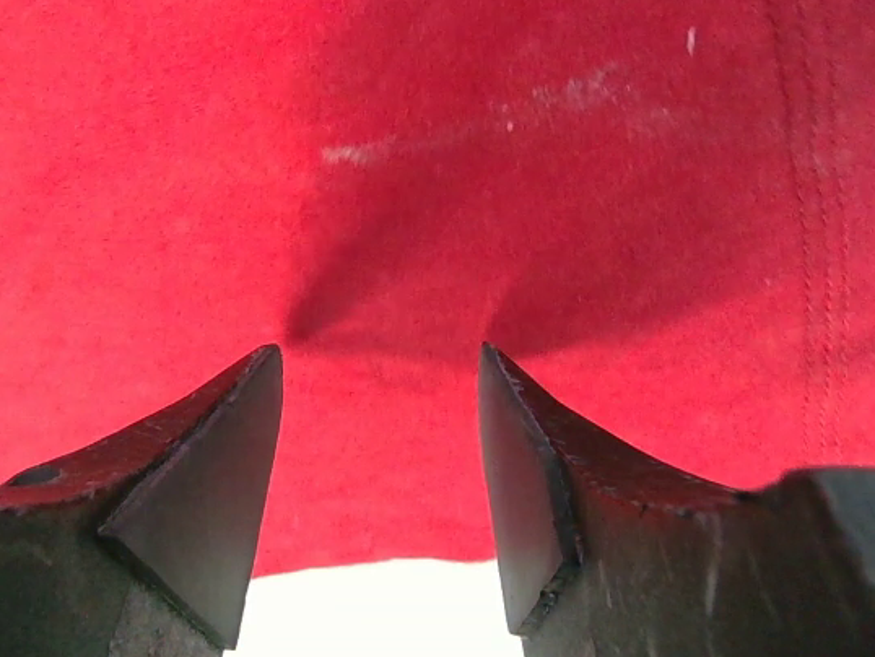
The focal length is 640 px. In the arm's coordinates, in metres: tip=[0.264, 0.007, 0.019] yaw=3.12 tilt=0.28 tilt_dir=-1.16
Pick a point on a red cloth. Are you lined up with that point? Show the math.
Red cloth: at (587, 132)
Spot straight below the gripper: (382, 340)
Offset right in the picture ≈ 0.040 m
Offset up in the picture ≈ 0.055 m
Picture right, in the arm's axes = (cos(yaw), sin(yaw)) = (cos(3.12), sin(3.12)) = (-1.000, 0.022)
Picture up, in the arm's axes = (-sin(yaw), cos(yaw)) = (-0.022, -1.000)
Move = offset right · picture right + offset up · picture up = 0.040 · (-1.000, 0.022) + 0.055 · (-0.022, -1.000) = (-0.041, -0.054) m
Target = tip + move = (0.264, 0.007) + (-0.041, -0.054) = (0.223, -0.047) m
Length of the move = √((-0.041)² + (-0.054)²) = 0.068 m
Lined up (within 0.02 m)? 0.068 ≥ 0.02, so no
